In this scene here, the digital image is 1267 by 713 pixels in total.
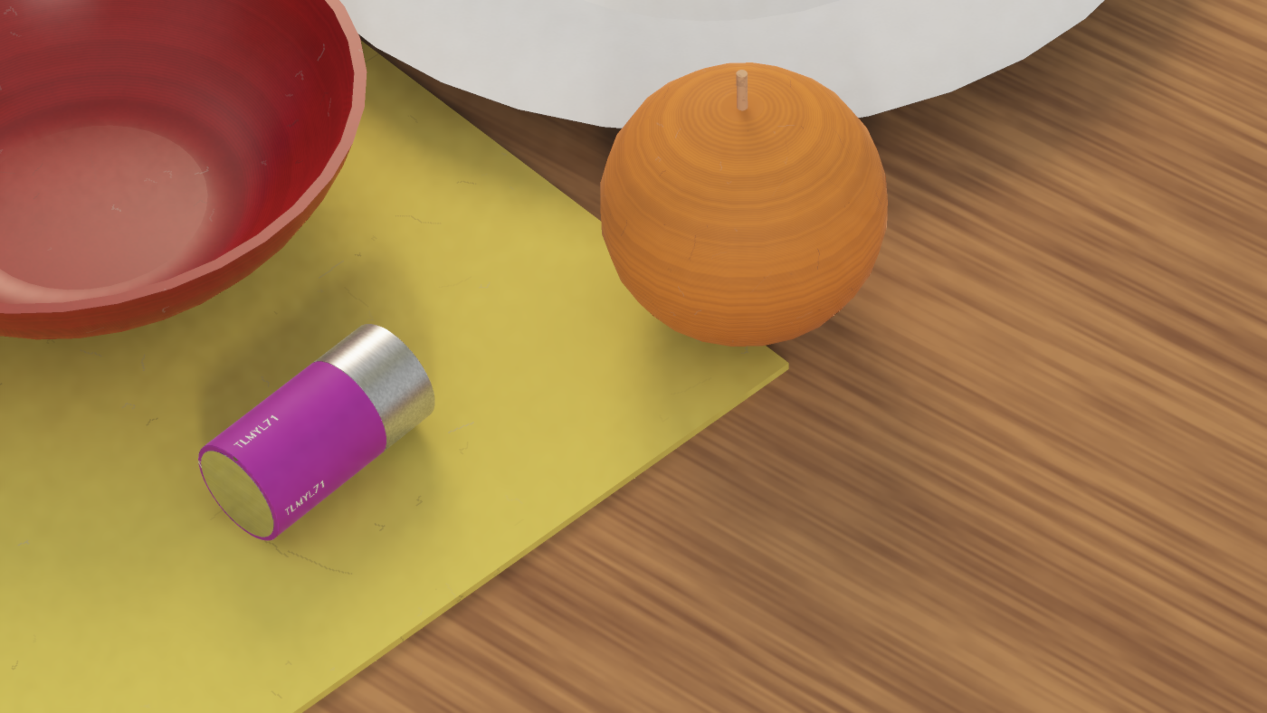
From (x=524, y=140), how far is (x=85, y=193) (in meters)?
0.110

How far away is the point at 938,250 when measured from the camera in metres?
0.839

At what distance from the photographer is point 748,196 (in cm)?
77.3

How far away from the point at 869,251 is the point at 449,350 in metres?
0.103

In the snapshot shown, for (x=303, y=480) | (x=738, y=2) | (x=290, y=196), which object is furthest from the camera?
(x=738, y=2)

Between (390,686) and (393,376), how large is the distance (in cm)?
7.3

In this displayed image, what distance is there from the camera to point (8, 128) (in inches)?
34.28

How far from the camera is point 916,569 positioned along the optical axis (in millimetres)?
771

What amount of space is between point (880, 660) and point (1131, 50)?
0.210m

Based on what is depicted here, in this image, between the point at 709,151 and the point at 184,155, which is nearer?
the point at 709,151

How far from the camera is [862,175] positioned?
30.95 inches

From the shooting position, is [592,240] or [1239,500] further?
[592,240]

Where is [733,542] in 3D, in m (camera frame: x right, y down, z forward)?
(0.022, 0.042, 0.778)

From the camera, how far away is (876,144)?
2.840 feet

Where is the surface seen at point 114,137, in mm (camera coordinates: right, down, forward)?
(-130, -55, 867)

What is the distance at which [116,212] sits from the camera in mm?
849

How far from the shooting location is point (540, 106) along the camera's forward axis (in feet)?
2.804

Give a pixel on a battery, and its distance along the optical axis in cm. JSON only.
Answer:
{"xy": [317, 432], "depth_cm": 77.1}
